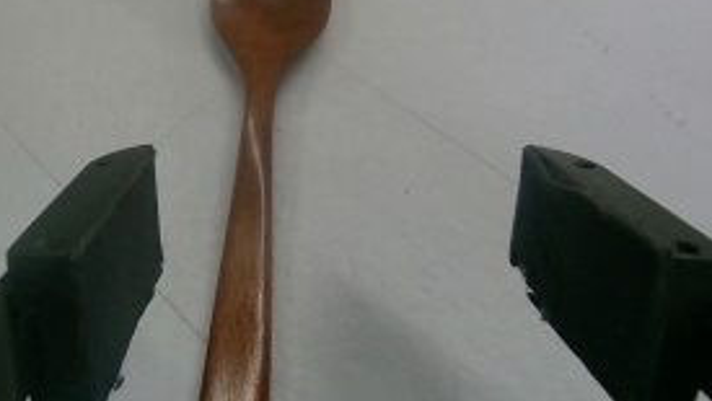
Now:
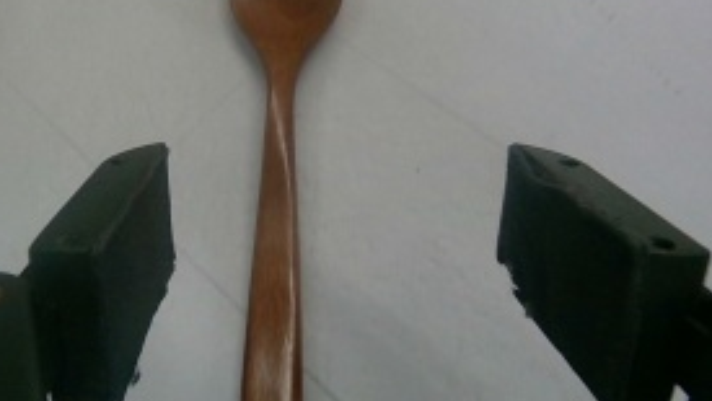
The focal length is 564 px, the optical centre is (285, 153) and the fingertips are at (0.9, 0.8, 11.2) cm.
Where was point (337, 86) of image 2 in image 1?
[321, 103]
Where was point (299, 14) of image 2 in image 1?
[283, 28]
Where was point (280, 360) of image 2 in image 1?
[242, 398]
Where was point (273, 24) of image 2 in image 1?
[255, 35]
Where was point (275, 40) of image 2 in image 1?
[257, 50]
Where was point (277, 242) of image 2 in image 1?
[247, 261]
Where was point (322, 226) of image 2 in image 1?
[299, 247]
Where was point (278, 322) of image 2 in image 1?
[243, 351]
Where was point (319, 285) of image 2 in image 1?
[294, 313]
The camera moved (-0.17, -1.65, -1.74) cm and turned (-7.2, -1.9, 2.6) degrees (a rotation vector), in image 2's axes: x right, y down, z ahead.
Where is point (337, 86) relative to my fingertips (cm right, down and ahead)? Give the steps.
Same point in image 1: (321, 103)
Lens distortion: small
Corrected for the turn = (321, 103) rotated by (7.2, 1.9, -2.6) degrees = (337, 28)
Shift in y = 28 − 86 = -58 px
Pixels from centre = 28 − 153 = -125 px
Depth = (focal length × move down − pixels from centre × move ahead) / shift = (564 × (-1.65) − (-125) × (-1.74)) / (-58) = (-930.6 − 217.5) / (-58) = -1148.1 / (-58) = 19.8 cm
Right of the camera = (x − centre x) × depth / focal length = (337 − 285) × 19.8 / 564 = 1.8 cm
Down from the camera = (y − centre y) × depth / focal length = (86 − 153) × 19.8 / 564 = -2.4 cm
Offset = (right, down, depth) − fingertips = (1.8, -2.4, 19.8) − (0.9, 0.8, 11.2) = (0.9, -3.2, 8.6) cm
Between the fingers? no
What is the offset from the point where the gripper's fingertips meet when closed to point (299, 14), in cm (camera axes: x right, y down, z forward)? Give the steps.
Same point in image 1: (283, 28)
Lens distortion: small
Corrected for the turn = (283, 28) rotated by (7.2, 1.9, -2.6) degrees = (294, -49)
Shift in y = -49 − 14 = -63 px
Pixels from centre = -49 − 153 = -202 px
Depth = (focal length × move down − pixels from centre × move ahead) / shift = (564 × (-1.65) − (-202) × (-1.74)) / (-63) = (-930.6 − 351.48) / (-63) = -1282.08 / (-63) = 20.4 cm
Right of the camera = (x − centre x) × depth / focal length = (299 − 285) × 20.4 / 564 = 0.5 cm
Down from the camera = (y − centre y) × depth / focal length = (14 − 153) × 20.4 / 564 = -5.0 cm
Offset = (right, down, depth) − fingertips = (0.5, -5.0, 20.4) − (0.9, 0.8, 11.2) = (-0.4, -5.8, 9.2) cm
Between the fingers? no
